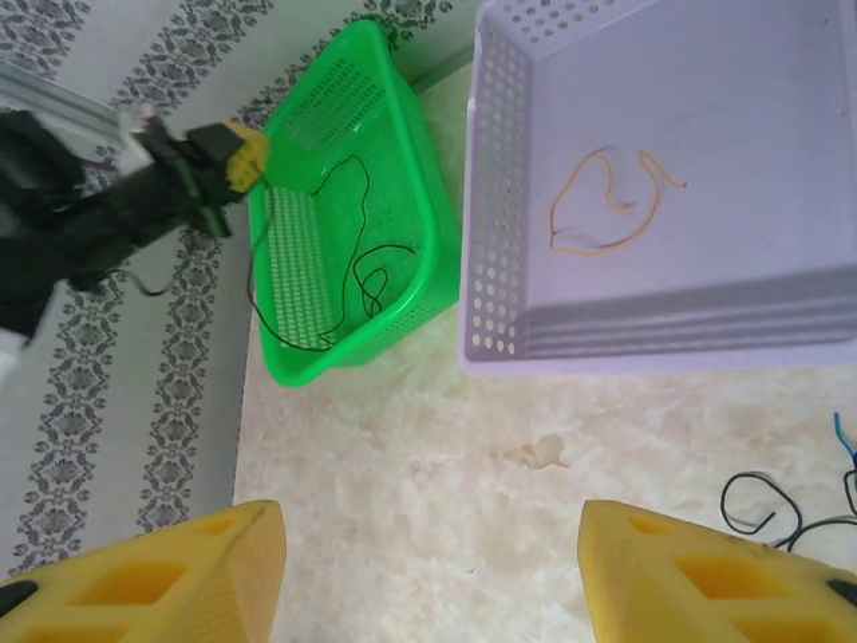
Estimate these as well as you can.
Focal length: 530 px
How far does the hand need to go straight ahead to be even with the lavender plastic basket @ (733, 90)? 0.347 m
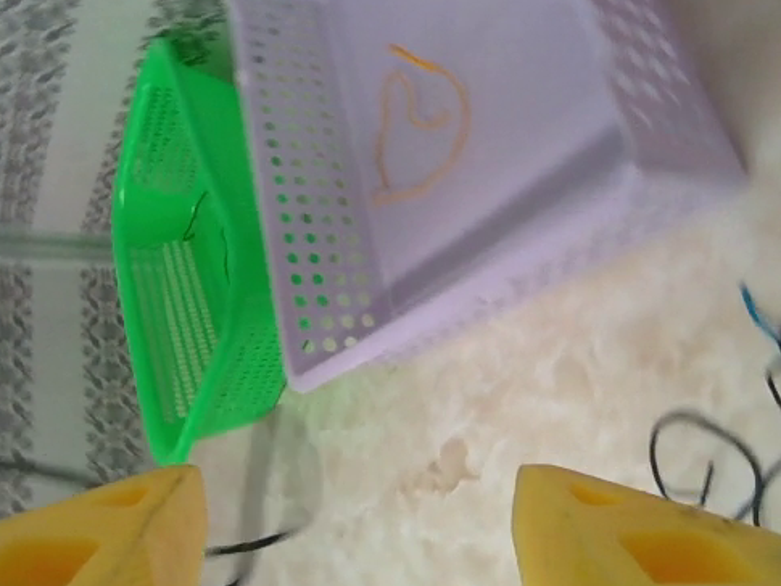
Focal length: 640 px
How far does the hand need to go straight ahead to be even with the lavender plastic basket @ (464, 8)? 0.332 m
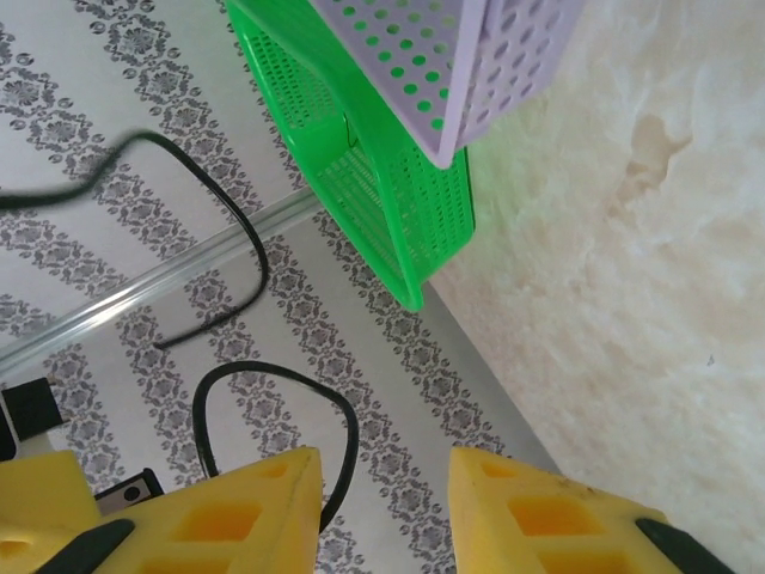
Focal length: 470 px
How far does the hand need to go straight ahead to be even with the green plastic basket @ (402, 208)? 0.292 m
